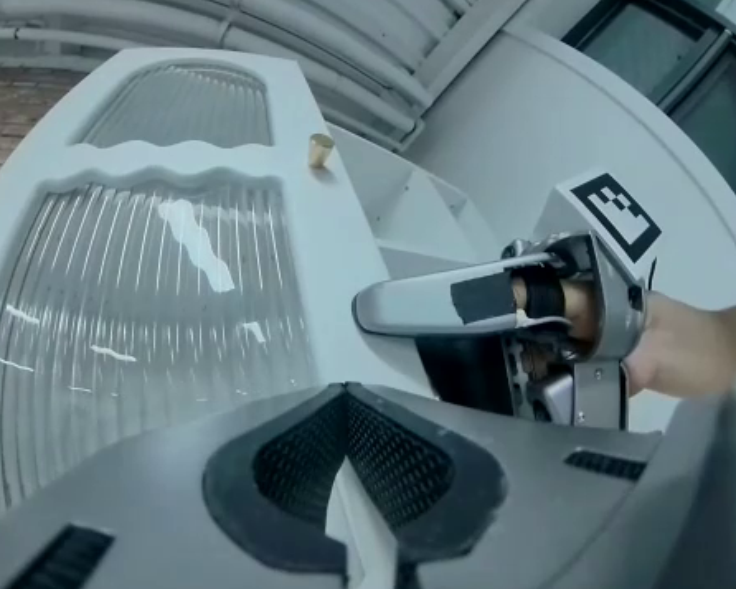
<question>If I'm looking through this camera, how far away is the spot at pixel [355, 210], in inches? Use a full sentence.</question>
<answer>Relative to the camera, the spot at pixel [355, 210] sits at a depth of 6.7 inches.</answer>
<question>Estimate how far from the lens the spot at pixel [547, 127] is. Give it in inches. Use a full sentence.</question>
<answer>In camera coordinates, the spot at pixel [547, 127] has a depth of 32.0 inches.</answer>
<question>what depth is the spot at pixel [467, 193] at
Give it in inches. Use a full sentence.</question>
<answer>In camera coordinates, the spot at pixel [467, 193] has a depth of 43.8 inches.</answer>
<question>From this vantage point, how far off is the spot at pixel [528, 212], in inches? Use a full sentence.</question>
<answer>The distance between the lens and the spot at pixel [528, 212] is 36.1 inches.</answer>
<question>Depth reading at the spot at pixel [499, 299], in inches? Use a full sentence.</question>
<answer>The spot at pixel [499, 299] is at a depth of 4.2 inches.</answer>
<question>Does the spot at pixel [309, 78] lie beyond 13 inches of the camera? Write 1 for yes and 0 for no.</question>
<answer>1</answer>
<question>What's the distance from my viewpoint to the spot at pixel [418, 152], in inches? Use a full sentence.</question>
<answer>Looking through the camera, the spot at pixel [418, 152] is about 51.9 inches away.</answer>
<question>Please give distance of the spot at pixel [418, 152] from the spot at pixel [467, 193]. Give it in inches. Use a full sentence.</question>
<answer>Between the spot at pixel [418, 152] and the spot at pixel [467, 193], the distance is 17.4 inches.</answer>
